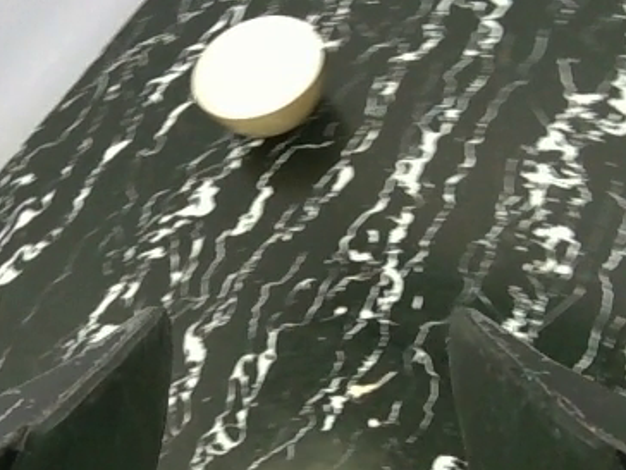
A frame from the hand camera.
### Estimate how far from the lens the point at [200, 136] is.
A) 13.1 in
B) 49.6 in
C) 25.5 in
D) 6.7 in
C) 25.5 in

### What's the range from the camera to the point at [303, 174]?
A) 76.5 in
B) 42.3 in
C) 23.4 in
C) 23.4 in

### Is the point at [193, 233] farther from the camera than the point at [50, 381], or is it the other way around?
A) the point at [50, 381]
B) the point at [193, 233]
B) the point at [193, 233]

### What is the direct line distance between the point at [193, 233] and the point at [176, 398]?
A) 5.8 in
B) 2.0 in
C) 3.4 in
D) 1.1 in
A) 5.8 in

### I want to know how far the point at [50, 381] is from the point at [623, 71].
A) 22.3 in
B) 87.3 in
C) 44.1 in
A) 22.3 in

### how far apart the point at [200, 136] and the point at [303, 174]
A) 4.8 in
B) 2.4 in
A) 4.8 in

